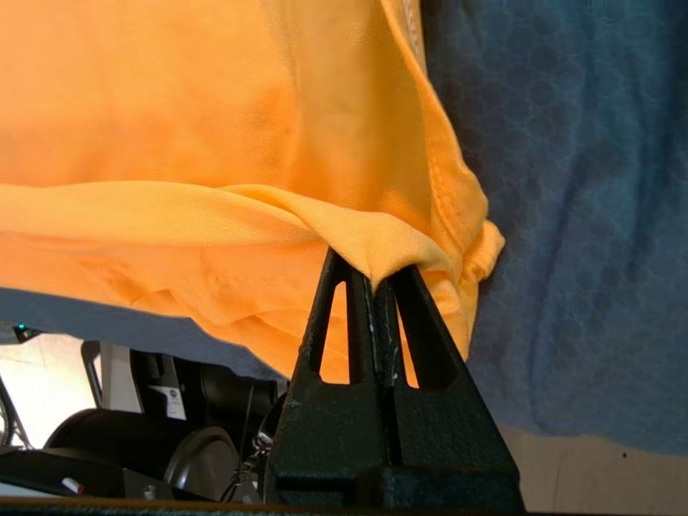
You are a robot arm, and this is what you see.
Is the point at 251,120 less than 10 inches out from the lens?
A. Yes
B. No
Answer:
A
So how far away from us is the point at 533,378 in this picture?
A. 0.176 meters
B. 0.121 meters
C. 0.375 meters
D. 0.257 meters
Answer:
A
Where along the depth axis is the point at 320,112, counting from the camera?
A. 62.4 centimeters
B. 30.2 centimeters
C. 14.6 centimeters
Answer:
C
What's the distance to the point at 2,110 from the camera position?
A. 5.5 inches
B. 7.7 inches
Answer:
B
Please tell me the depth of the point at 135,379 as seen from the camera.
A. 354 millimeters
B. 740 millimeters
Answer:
B
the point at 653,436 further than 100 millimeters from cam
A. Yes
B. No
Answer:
A
